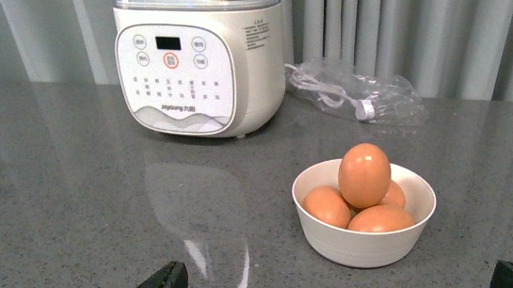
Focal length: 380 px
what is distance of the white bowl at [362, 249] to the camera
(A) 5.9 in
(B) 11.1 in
B
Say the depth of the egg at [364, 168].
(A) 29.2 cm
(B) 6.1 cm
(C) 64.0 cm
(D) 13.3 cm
A
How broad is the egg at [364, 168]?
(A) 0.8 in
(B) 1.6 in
B
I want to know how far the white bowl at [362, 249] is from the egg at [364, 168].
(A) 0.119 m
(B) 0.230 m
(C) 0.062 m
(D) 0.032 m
C
